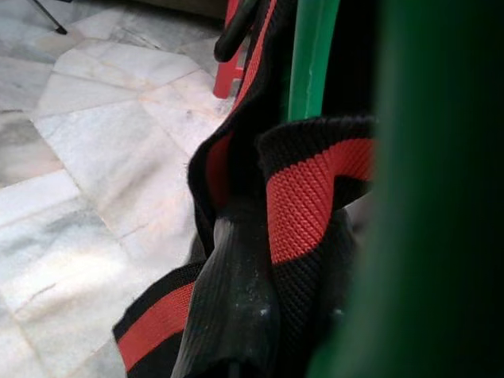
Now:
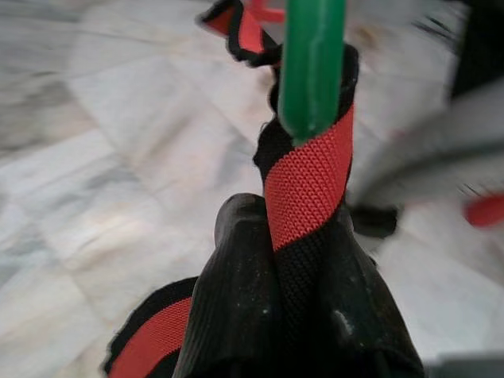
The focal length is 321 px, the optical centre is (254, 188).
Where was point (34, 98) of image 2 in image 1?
out of view
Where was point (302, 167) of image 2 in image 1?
moved
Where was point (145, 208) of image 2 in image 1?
[108, 254]
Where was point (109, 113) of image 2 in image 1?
[77, 155]
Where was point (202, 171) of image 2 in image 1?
[169, 217]
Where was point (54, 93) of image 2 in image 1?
[20, 132]
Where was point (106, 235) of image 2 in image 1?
[64, 282]
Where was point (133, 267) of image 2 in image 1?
[90, 317]
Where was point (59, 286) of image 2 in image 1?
[3, 340]
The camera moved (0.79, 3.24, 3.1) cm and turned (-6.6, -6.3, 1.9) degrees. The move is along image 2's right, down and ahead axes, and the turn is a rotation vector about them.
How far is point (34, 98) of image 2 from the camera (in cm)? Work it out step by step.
Match in image 1: out of view, so can't triangulate
Estimated depth ≈ 99.1 cm
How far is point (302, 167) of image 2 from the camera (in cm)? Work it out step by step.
Match in image 1: it moved, so can't triangulate
Estimated depth ≈ 5.8 cm
